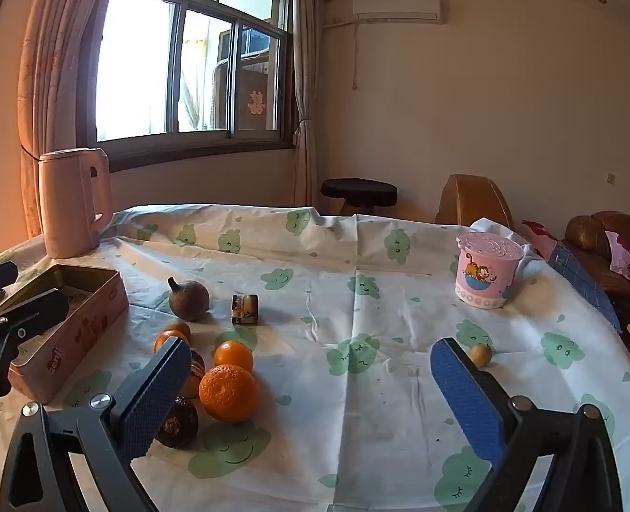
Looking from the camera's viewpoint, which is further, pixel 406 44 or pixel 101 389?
pixel 406 44

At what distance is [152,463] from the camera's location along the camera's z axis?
143 millimetres

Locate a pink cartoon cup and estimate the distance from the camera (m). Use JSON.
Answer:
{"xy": [487, 275], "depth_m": 0.335}

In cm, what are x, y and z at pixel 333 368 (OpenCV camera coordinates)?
(1.8, 10.3, 25.4)

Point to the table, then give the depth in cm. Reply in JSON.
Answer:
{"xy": [354, 403], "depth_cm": 21.7}

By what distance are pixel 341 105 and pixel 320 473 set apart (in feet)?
8.973

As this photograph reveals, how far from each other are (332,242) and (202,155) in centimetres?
143.2

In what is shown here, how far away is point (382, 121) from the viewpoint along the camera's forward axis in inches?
91.00

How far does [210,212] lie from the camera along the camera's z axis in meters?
0.531

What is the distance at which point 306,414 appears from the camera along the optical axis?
0.206 metres

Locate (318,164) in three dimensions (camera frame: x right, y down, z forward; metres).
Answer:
(0.038, -0.871, 2.668)

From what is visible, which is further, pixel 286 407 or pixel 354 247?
pixel 354 247

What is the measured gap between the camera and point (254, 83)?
199.3 centimetres

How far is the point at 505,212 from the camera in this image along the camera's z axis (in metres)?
1.126

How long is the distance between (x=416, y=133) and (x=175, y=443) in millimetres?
2565

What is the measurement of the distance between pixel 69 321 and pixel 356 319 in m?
0.318

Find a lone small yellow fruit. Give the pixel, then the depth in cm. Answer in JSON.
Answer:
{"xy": [480, 355], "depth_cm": 24.7}

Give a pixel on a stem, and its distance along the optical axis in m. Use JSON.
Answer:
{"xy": [172, 283], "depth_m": 0.293}

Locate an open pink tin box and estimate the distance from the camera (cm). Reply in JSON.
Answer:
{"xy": [71, 321], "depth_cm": 21.2}

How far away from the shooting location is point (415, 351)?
0.920 feet

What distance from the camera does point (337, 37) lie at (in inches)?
85.26

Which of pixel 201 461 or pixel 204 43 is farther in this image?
pixel 204 43
